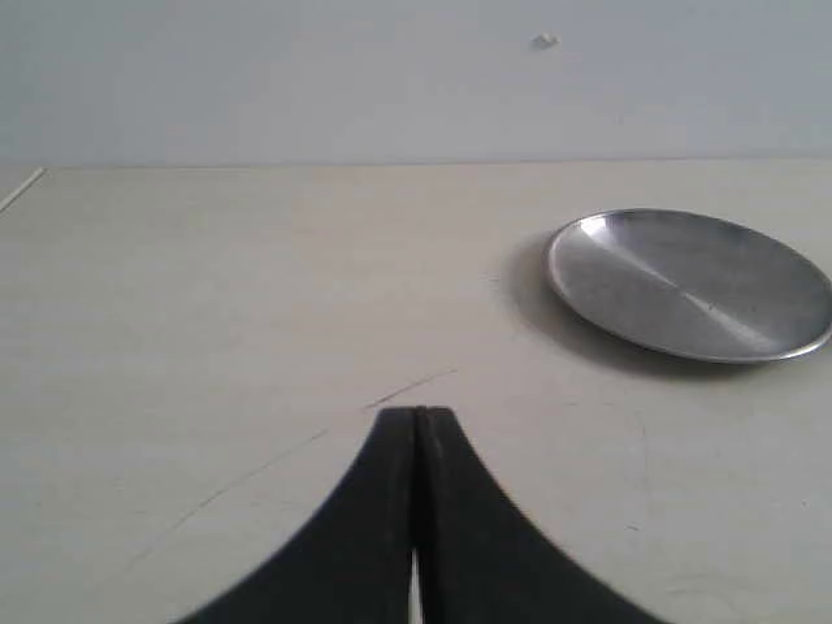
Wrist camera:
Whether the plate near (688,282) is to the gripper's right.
yes

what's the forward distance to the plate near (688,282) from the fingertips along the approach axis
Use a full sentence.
The gripper's remaining advance to be level with the plate near (688,282) is 35.1 cm.

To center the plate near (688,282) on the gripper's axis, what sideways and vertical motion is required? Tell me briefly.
Shift 20.4 cm right and 9.7 cm down.

